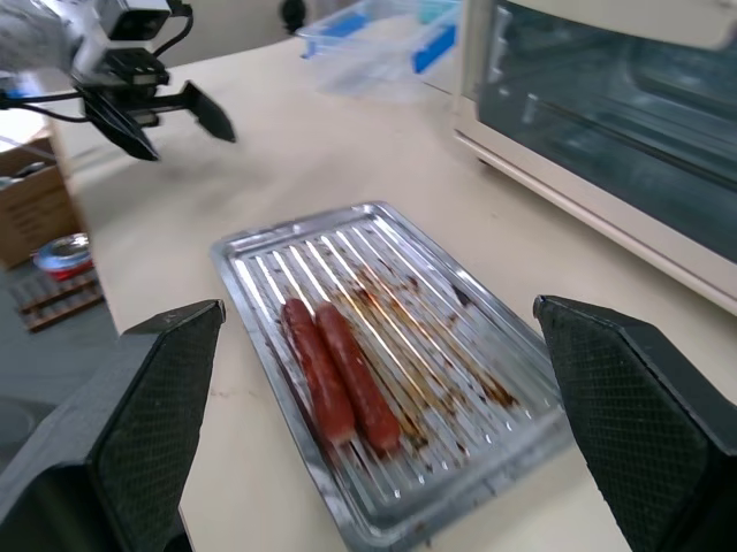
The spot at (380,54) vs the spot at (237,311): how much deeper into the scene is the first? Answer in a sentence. Depth-wise, the spot at (380,54) exceeds the spot at (237,311) by 9.3 in.
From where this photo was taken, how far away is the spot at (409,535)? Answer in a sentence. From where the picture was taken, the spot at (409,535) is about 7.1 in away.
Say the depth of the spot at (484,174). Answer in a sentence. The photo places the spot at (484,174) at a depth of 15.7 in.
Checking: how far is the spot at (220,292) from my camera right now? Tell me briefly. The spot at (220,292) is at a depth of 12.2 in.
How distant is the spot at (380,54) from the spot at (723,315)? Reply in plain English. Straight-line distance, the spot at (723,315) to the spot at (380,54): 17.0 in.
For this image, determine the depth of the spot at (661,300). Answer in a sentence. The spot at (661,300) lies at roughly 10.6 in from the camera.
